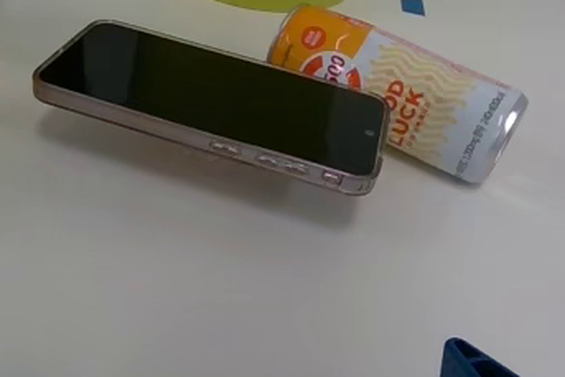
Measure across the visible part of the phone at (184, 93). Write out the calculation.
Actual size: about 16.1 cm
Edges: (52, 55), (380, 150)
Size in pixels = sqrt((380 - 52)^2 + (150 - 55)^2) = 341 px
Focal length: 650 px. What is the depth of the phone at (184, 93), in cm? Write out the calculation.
Depth = focal length * actual size / size in pixels = 650 * 16.1 / 341 = 30.7 cm
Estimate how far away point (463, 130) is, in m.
0.317
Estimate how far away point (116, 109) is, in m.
0.287
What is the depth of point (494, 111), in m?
0.313
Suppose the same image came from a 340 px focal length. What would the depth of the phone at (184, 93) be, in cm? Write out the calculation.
Depth = focal length * actual size / size in pixels = 340 * 16.1 / 341 = 16.1 cm
